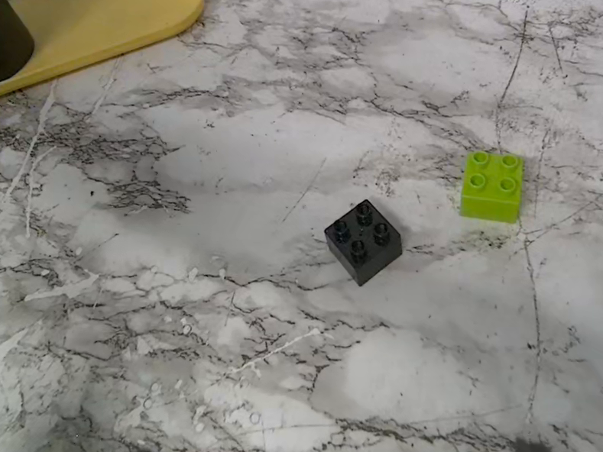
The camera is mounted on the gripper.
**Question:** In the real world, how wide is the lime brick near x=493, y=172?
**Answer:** 3.2 cm

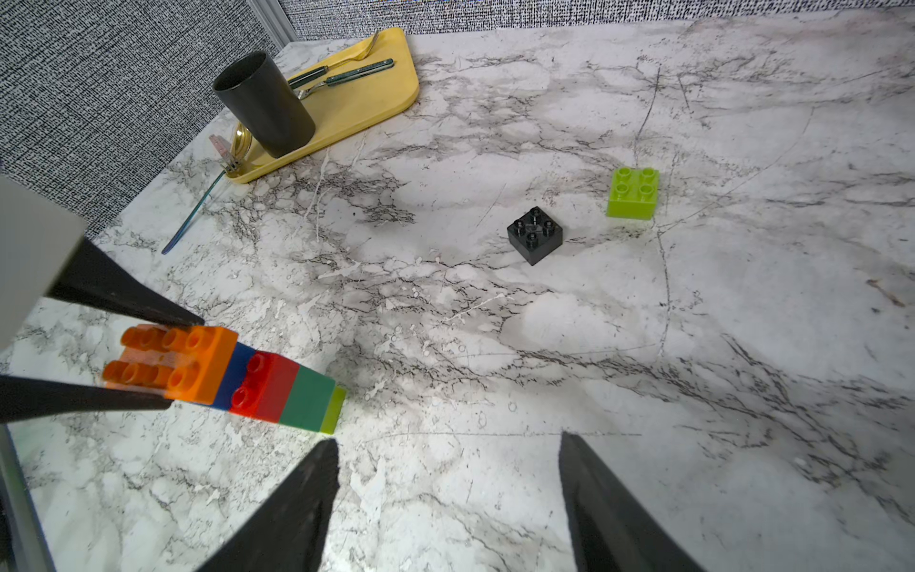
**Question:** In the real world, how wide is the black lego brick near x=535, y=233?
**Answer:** 3.6 cm

